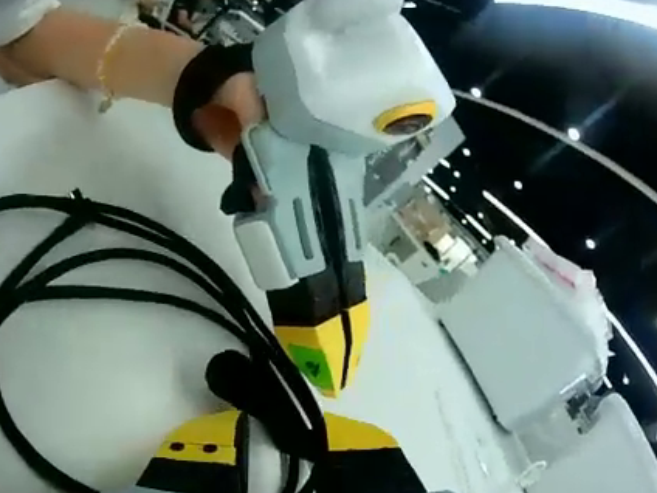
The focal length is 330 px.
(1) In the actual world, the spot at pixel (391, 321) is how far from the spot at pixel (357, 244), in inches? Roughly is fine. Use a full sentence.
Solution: The segment joining the spot at pixel (391, 321) and the spot at pixel (357, 244) has a length of 11 in.
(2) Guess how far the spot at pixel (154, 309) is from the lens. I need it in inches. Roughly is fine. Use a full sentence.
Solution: The distance between the lens and the spot at pixel (154, 309) is 5 in.
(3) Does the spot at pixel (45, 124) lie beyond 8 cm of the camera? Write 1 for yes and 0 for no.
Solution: 1
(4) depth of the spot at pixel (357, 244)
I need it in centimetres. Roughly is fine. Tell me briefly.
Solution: The depth of the spot at pixel (357, 244) is 17 cm.
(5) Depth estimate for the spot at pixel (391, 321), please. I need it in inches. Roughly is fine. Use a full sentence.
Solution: Relative to the camera, the spot at pixel (391, 321) sits at a depth of 17 in.
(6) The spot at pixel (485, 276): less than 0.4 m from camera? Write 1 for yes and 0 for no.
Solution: 0
